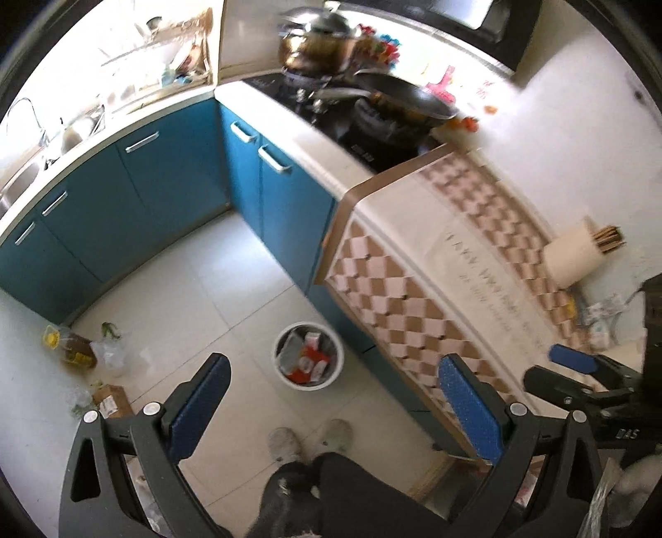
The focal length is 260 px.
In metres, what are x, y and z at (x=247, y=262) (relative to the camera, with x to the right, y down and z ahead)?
(-0.433, -0.088, 1.238)

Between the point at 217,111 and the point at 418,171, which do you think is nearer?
the point at 418,171

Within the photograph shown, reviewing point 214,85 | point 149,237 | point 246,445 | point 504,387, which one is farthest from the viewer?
point 149,237

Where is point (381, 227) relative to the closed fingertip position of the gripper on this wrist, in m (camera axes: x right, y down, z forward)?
(0.097, -0.139, 0.357)

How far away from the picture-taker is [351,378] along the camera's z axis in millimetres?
1091

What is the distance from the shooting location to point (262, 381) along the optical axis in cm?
100.6

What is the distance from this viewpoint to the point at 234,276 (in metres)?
1.192

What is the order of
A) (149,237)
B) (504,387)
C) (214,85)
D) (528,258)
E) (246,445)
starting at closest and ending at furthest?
(504,387) < (528,258) < (214,85) < (246,445) < (149,237)

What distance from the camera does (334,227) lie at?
0.587 meters

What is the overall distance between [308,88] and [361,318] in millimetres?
810

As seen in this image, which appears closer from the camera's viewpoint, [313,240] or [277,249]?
[313,240]

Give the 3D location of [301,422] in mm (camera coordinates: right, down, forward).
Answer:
(-135, 608, 959)

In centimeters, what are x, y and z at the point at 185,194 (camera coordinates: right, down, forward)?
(-67.8, -39.9, 98.4)

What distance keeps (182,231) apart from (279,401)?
0.978 meters

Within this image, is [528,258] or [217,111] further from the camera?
[217,111]

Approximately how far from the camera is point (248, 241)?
1294 mm

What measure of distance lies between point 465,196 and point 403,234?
296mm

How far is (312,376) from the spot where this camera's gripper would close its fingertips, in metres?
0.828

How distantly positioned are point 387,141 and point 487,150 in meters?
0.381

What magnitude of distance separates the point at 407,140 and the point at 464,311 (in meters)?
0.495

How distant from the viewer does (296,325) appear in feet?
2.905

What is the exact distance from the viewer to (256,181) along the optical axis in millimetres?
832

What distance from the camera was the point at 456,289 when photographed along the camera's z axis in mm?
456

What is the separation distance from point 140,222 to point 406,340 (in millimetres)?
1152

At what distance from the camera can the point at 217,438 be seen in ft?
2.765

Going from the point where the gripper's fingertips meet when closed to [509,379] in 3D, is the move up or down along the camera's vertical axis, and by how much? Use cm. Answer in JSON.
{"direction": "down", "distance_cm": 17.2}

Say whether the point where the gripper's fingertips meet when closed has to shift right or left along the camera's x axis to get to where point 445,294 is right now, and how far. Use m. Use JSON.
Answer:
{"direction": "right", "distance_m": 0.215}
